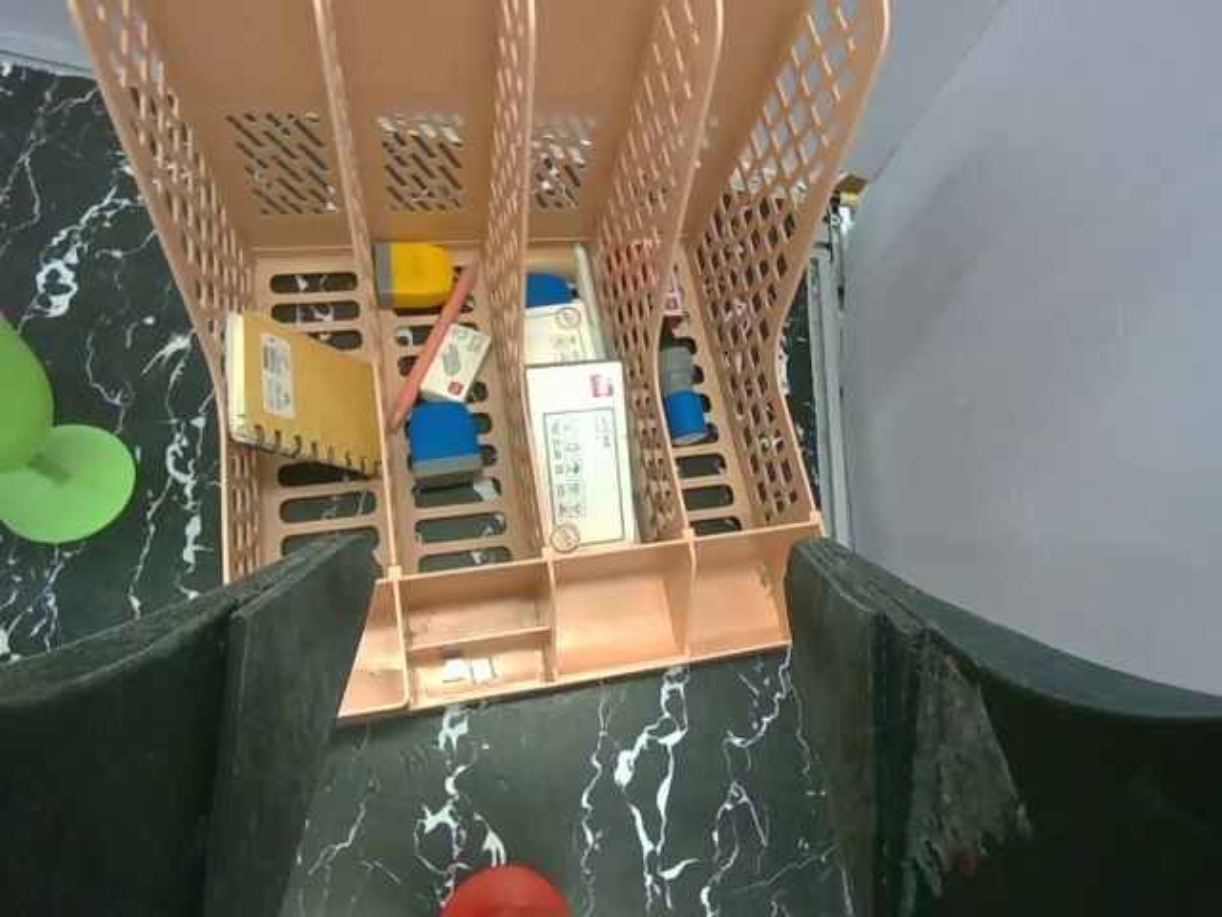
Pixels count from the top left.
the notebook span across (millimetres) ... 93
